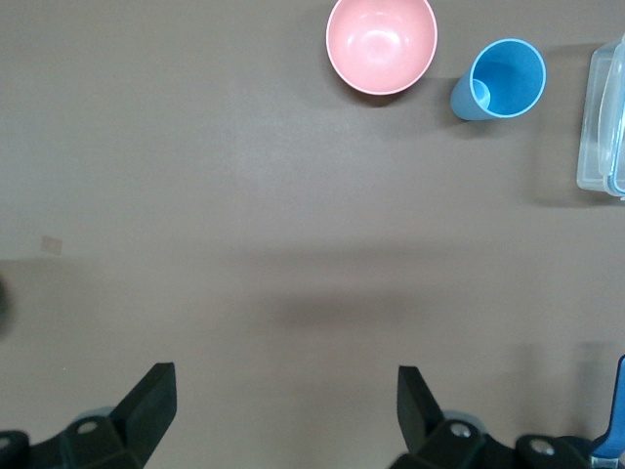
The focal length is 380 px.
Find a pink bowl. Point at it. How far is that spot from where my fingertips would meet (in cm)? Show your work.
Where the fingertips would meet: at (290, 373), depth ≈ 16.4 cm
Pink bowl: at (381, 41), depth ≈ 49.8 cm
Ahead = object depth - fingertip depth = 49.8 - 16.4 = 33.4 cm
Right of the fingertips ≈ 9.9 cm
Down from the fingertips ≈ -31.8 cm
Total distance = √(ahead² + right² + down²) = √(33.4² + 9.9² + (-31.8)²) = 47.2 cm
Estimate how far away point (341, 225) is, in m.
0.54
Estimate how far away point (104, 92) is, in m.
0.52
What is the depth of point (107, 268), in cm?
55.7
